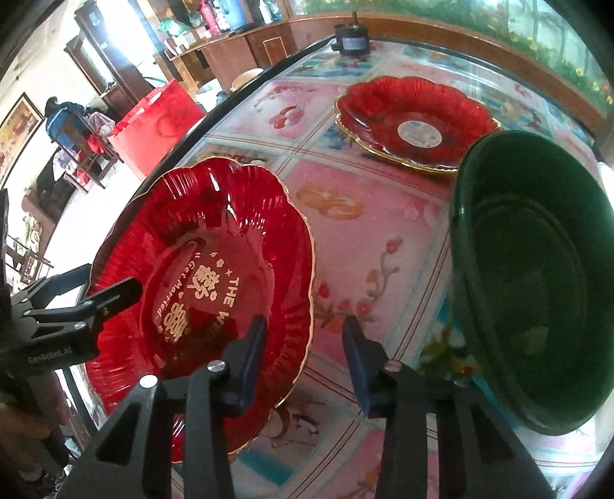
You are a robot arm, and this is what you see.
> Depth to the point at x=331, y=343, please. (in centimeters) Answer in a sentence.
Along the camera's viewing axis, the point at x=331, y=343 is 13 cm out.
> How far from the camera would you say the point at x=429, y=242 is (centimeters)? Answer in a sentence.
The camera is separated from the point at x=429, y=242 by 14 cm.
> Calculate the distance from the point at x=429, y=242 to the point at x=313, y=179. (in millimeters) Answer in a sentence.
The direct distance between the point at x=429, y=242 and the point at x=313, y=179 works out to 101 mm.
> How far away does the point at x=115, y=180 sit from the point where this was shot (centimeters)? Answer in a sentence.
The point at x=115, y=180 appears at a camera distance of 181 cm.
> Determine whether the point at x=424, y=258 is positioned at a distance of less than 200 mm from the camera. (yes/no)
yes
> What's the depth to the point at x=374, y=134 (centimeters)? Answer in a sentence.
From the viewpoint of this photo, the point at x=374, y=134 is 19 cm away.
